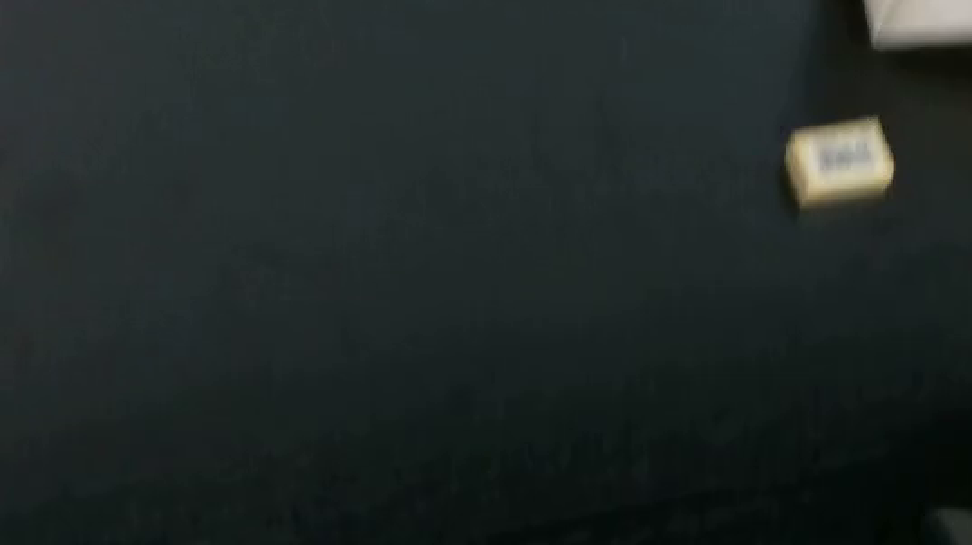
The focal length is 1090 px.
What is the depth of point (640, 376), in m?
0.377
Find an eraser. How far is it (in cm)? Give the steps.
Pixel: (837, 163)
Endpoints: (788, 170), (890, 154)
Size in the image = √((890 − 788)² + (170 − 154)²) = 103 px
True size ≈ 3.9 cm
Distance = focal length × true size ÷ size in the image = 1090 × 3.9 ÷ 103 = 41.3 cm
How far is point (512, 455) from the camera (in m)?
0.365
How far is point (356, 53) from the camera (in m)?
0.422
